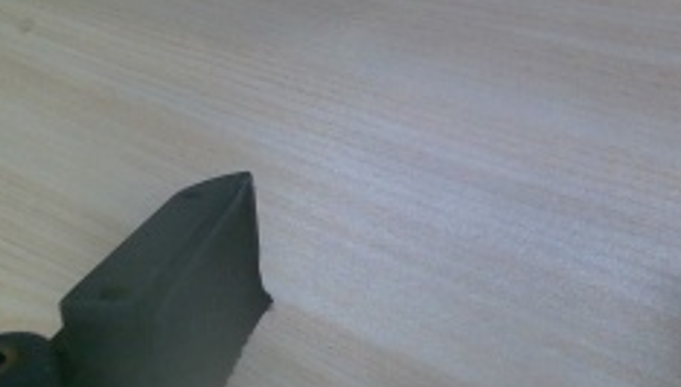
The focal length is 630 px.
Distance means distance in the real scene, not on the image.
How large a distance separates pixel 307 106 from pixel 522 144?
5.7 cm

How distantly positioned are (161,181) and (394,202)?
0.213 ft

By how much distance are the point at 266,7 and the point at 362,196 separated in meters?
0.068

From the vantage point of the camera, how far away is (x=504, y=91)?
0.477 ft

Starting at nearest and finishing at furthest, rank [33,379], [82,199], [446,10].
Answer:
1. [33,379]
2. [446,10]
3. [82,199]

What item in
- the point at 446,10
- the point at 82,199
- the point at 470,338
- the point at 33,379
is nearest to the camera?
the point at 33,379

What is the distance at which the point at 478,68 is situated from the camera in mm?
150

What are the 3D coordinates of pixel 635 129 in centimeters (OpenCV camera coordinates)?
(6.5, -1.4, 13.0)

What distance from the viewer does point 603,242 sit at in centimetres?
12.5

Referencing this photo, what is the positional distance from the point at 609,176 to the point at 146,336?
9.9cm

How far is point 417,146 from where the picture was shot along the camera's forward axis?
0.489ft

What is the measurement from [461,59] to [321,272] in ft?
0.201

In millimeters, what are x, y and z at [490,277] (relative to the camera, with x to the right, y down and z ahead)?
(32, 18, 132)

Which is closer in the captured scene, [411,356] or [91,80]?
[411,356]

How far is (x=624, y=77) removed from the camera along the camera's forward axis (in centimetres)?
13.5

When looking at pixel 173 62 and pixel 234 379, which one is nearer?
pixel 234 379

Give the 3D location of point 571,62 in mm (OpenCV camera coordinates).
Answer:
(54, -31, 142)

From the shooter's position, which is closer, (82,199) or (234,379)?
(234,379)

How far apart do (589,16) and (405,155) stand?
0.183 feet

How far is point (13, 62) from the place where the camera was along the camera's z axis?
0.214 metres

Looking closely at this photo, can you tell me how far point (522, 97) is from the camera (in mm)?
143

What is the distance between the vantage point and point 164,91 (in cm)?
18.6

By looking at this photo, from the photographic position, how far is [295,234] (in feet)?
0.503
